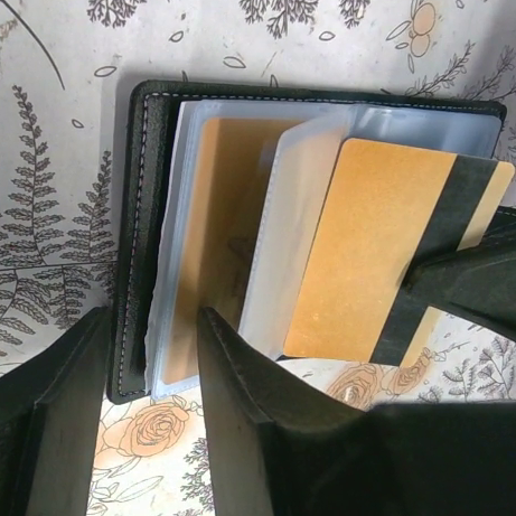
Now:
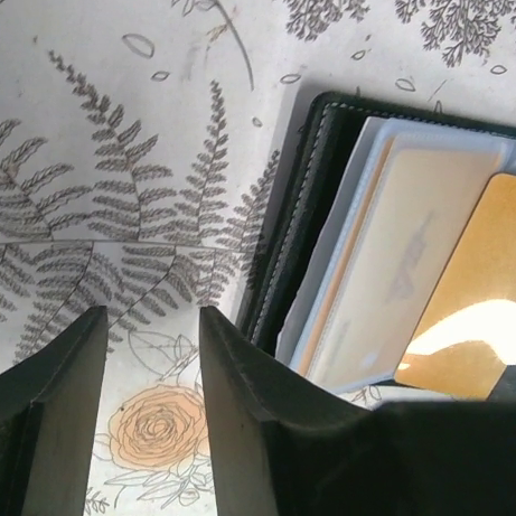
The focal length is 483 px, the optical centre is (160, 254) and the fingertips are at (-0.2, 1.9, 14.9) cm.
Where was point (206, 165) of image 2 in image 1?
[29, 178]
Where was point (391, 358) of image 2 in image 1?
[278, 335]
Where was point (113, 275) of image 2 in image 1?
out of view
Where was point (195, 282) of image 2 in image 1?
[47, 303]
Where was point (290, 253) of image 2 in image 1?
[142, 256]
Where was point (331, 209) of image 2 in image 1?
[167, 205]
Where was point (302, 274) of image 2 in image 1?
[154, 275]
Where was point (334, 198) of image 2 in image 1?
[167, 192]
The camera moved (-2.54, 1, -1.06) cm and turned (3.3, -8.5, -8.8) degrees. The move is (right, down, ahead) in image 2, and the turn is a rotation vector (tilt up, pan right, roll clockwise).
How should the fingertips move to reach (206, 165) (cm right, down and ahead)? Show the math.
Same point in image 1: (29, 178)
Lens distortion: small
Without the rotation = (29, 178) rotated by (-3.3, 8.5, 8.8) degrees = (114, 195)
Shift in x = 114 − 206 = -92 px
Pixels from centre = 114 − 160 = -46 px
Depth = (focal length × move right − pixels from centre × move ahead) ÷ shift = (483 × (-2.54) − (-46) × (-1.06)) ÷ (-92) = (-1226.82 − 48.76) ÷ (-92) = -1275.58 ÷ (-92) = 13.9 cm
Right of the camera = (x − centre x) × depth ÷ focal length = (206 − 160) × 13.9 ÷ 483 = 1.3 cm
Down from the camera = (y − centre y) × depth ÷ focal length = (165 − 254) × 13.9 ÷ 483 = -2.6 cm
From the fingertips = (right, down, depth) − fingertips = (1.3, -2.6, 13.9) − (-0.2, 1.9, 14.9) = (1.5, -4.5, -1.0) cm
Is that point where the fingertips would close? no
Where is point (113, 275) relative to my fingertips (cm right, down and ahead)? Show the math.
Same point in image 1: out of view, so can't triangulate
Depth ≈ 14.6 cm
Right of the camera = (x − centre x) × depth ÷ focal length = (113 − 160) × 14.6 ÷ 483 = -1.4 cm
Down from the camera = (y − centre y) × depth ÷ focal length = (275 − 254) × 14.6 ÷ 483 = 0.6 cm
From the fingertips = (right, down, depth) − fingertips = (-1.4, 0.6, 14.6) − (-0.2, 1.9, 14.9) = (-1.2, -1.3, -0.3) cm
Is that point where the fingertips would close? maybe
